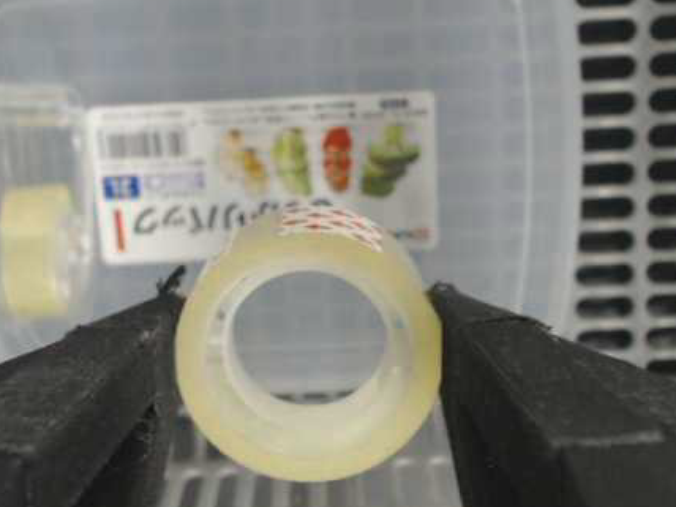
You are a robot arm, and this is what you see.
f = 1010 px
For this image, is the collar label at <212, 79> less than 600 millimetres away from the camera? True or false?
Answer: I can't spot any collar label.
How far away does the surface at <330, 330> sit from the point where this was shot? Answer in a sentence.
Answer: The depth is 357 millimetres.
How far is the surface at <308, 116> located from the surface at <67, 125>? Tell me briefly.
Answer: Approximately 78 millimetres.
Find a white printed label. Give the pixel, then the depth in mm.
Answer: <270, 165>, 330 millimetres
